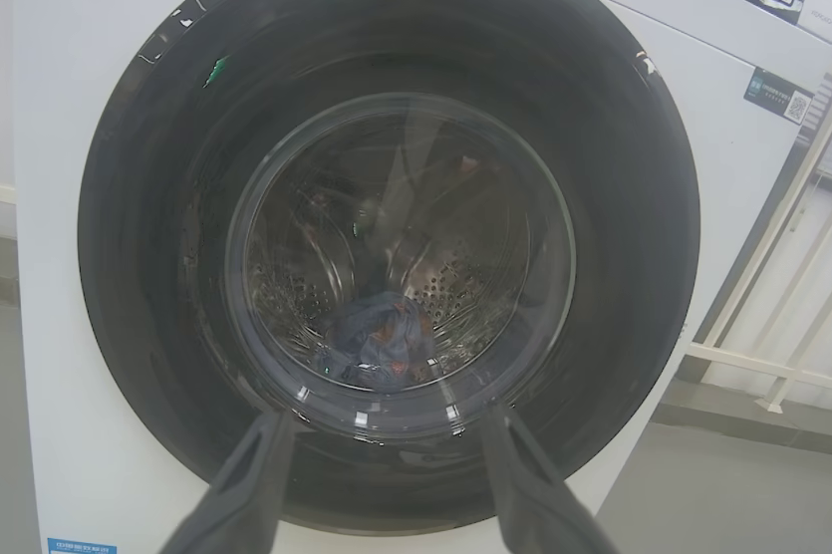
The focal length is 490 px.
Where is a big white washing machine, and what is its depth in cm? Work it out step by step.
Position in the image: (389, 191)
Edge pixels: (22, 308), (706, 308)
Size in the image = 706 - 22 = 684 px
True size ≈ 57.6 cm
Distance from the camera = focal length · true size / size in the image = 490 · 57.6 / 684 = 41.3 cm
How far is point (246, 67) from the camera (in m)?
0.298
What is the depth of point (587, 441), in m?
0.437
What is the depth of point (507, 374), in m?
0.465
